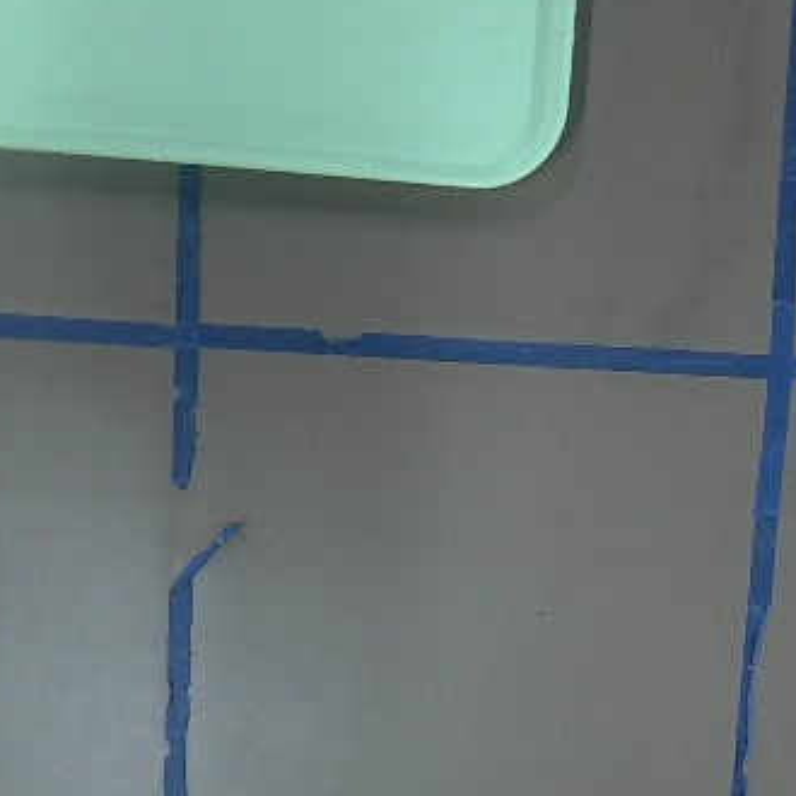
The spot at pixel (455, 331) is 0.0 centimetres above the table.
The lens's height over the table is 46.8 centimetres.
